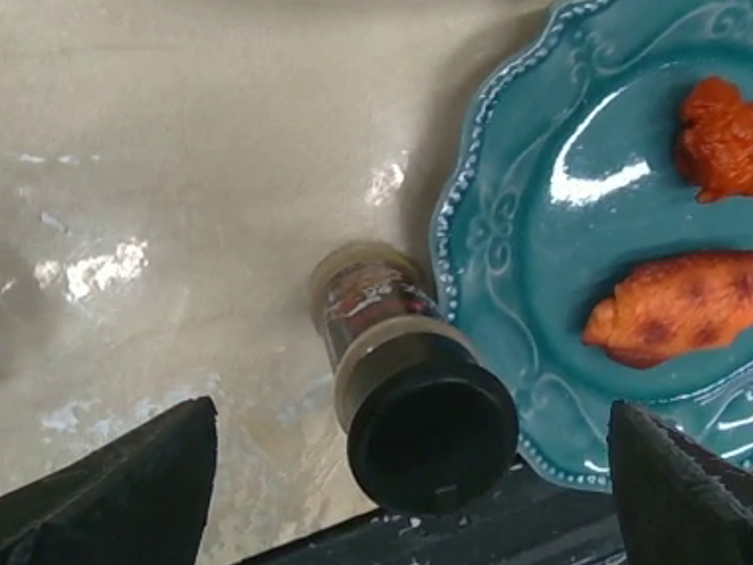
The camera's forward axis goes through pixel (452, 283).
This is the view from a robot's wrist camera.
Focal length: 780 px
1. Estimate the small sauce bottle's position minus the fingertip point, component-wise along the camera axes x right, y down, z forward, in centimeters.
0.3, 0.7, 2.7
